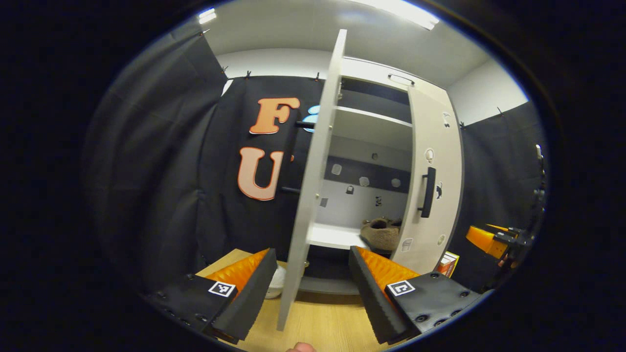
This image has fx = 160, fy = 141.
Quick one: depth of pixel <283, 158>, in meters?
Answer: Close to 0.842 m.
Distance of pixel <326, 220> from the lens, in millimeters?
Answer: I'd estimate 691 mm.
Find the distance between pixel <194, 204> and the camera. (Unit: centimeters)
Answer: That's 70.4 cm.
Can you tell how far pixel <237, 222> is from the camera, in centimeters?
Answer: Roughly 87.2 cm from the viewpoint.
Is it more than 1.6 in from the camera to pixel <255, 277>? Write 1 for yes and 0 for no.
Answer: 1
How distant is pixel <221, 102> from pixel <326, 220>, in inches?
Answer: Close to 41.1 in.
